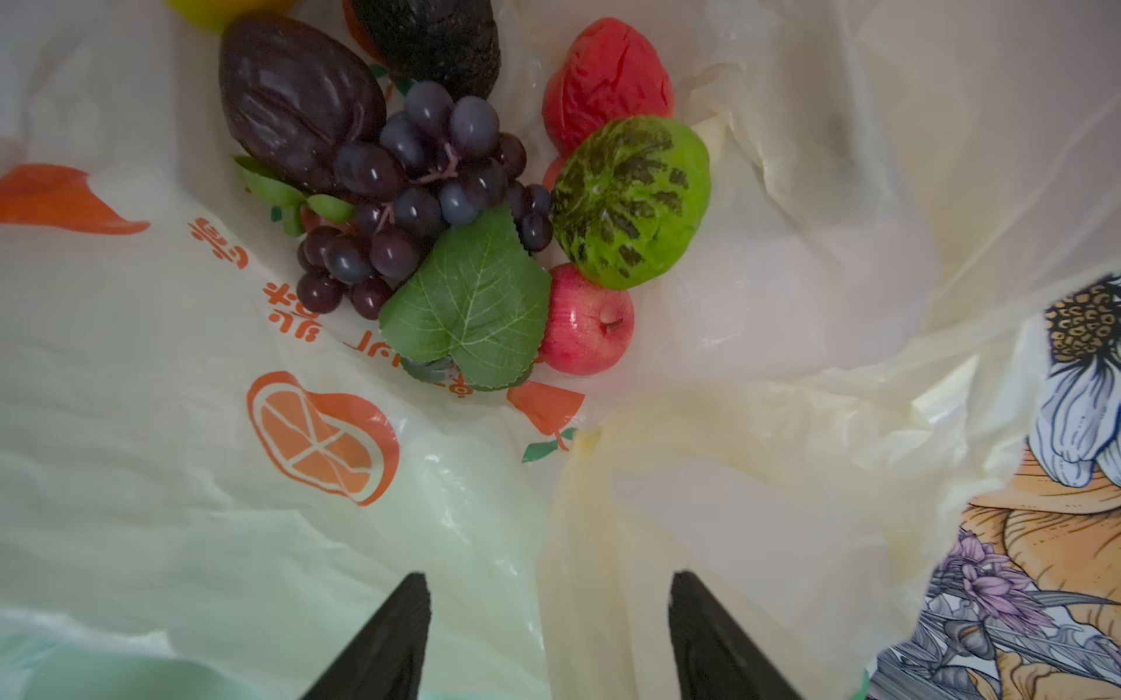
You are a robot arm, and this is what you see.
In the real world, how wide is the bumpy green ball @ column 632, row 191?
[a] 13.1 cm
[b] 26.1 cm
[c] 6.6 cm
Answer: c
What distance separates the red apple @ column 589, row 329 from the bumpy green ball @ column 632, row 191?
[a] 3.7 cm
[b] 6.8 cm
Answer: b
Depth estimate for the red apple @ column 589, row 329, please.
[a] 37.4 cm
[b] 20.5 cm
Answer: b
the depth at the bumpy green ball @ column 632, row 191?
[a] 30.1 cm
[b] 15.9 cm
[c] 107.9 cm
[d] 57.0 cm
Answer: b
